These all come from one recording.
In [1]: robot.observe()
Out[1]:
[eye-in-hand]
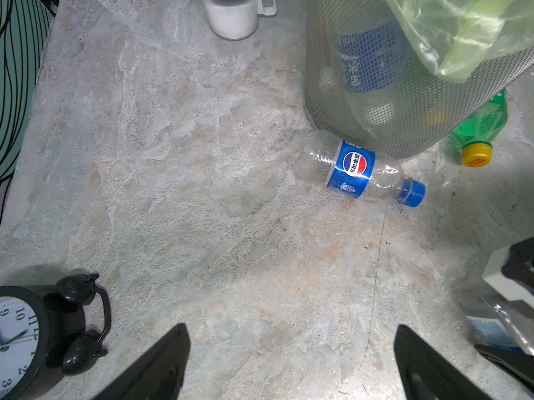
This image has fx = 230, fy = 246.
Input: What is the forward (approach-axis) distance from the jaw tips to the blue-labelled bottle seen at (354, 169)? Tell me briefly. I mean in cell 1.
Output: About 0.183 m.
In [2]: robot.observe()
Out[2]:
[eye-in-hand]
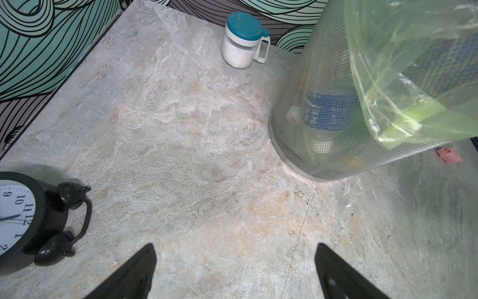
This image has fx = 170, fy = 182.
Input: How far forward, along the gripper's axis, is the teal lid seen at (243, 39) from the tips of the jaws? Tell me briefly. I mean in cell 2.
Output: 0.368 m more.
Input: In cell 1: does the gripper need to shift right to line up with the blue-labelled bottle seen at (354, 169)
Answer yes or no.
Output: yes
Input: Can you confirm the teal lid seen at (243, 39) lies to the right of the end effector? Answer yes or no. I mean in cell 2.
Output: yes
